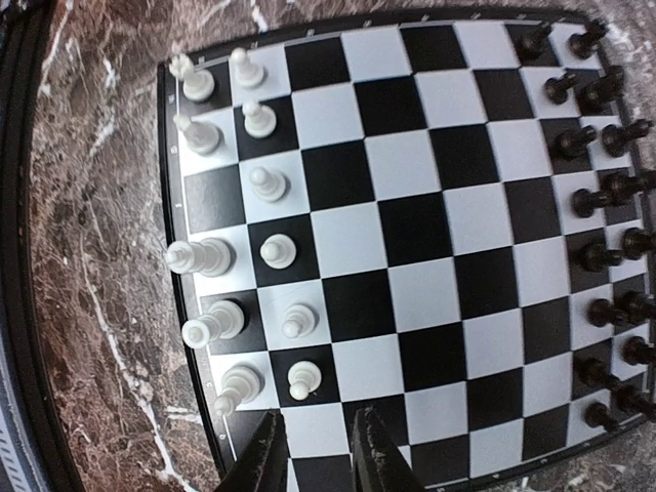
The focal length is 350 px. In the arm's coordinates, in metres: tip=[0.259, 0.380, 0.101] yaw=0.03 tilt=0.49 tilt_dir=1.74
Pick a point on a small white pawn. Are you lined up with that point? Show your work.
Small white pawn: pixel (303, 376)
Going straight down, the gripper lands at: (331, 360)
Gap right in the picture ≈ -0.012 m
Gap up in the picture ≈ -0.007 m
Picture right, in the arm's axes = (cos(yaw), sin(yaw)) = (cos(0.03), sin(0.03)) = (1.000, 0.030)
Picture up, in the arm's axes = (-sin(yaw), cos(yaw)) = (-0.030, 1.000)
Move = gap right * picture right + gap up * picture up = -0.012 * (1.000, 0.030) + (-0.007) * (-0.030, 1.000) = (-0.012, -0.007) m
New position = tip + move = (0.259, 0.380) + (-0.012, -0.007) = (0.247, 0.373) m
Distance to move = sqrt((-0.012)^2 + (-0.007)^2) = 0.014 m
Lined up (within 0.02 m)? 0.014 < 0.02, so yes
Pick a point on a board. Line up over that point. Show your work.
Board: pixel (438, 235)
Going straight down, the gripper lands at: (331, 360)
Gap right in the picture ≈ 0.051 m
Gap up in the picture ≈ 0.060 m
Picture right, in the arm's axes = (cos(yaw), sin(yaw)) = (cos(0.03), sin(0.03)) = (1.000, 0.030)
Picture up, in the arm's axes = (-sin(yaw), cos(yaw)) = (-0.030, 1.000)
Move = gap right * picture right + gap up * picture up = 0.051 * (1.000, 0.030) + 0.060 * (-0.030, 1.000) = (0.049, 0.062) m
New position = tip + move = (0.259, 0.380) + (0.049, 0.062) = (0.308, 0.442) m
Distance to move = sqrt(0.049^2 + 0.062^2) = 0.079 m
Lined up already (within 0.02 m)? 0.079 >= 0.02, so no
